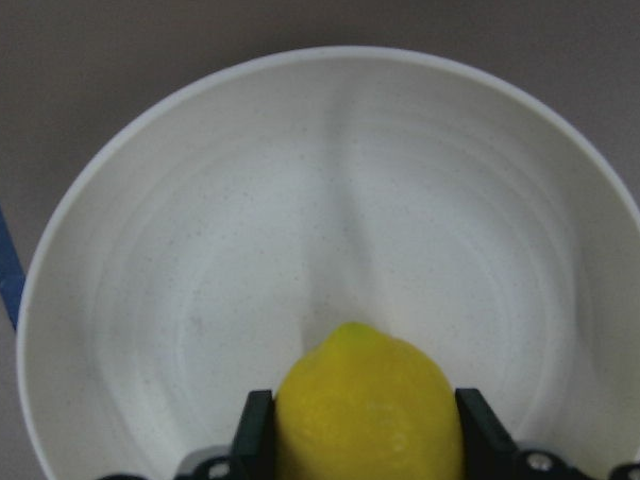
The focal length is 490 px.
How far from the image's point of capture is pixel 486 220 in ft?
0.53

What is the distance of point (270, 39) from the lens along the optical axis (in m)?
0.15

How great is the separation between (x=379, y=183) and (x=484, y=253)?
4.3cm

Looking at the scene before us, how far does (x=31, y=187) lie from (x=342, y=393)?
120 millimetres

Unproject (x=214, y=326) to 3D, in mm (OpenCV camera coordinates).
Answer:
(-36, 30, 170)

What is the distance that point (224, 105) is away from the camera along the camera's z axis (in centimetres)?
14.2

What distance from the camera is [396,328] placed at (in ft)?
0.56

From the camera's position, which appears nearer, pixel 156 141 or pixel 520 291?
pixel 156 141

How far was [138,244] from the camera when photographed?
0.16 m

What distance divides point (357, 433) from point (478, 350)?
0.07 m

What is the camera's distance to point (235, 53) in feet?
0.50

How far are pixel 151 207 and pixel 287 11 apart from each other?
0.242 feet

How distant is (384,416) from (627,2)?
5.71 inches

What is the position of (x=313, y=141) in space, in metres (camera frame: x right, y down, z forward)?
(-0.002, -0.031, 0.155)

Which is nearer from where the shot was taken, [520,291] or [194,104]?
[194,104]

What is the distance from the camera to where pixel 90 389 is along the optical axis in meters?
0.17

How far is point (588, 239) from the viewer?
15.5 cm

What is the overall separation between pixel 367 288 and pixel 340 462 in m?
0.06

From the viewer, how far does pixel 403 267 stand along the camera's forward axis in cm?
16.6

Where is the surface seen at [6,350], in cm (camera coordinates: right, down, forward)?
(-11.1, 3.9, 17.6)
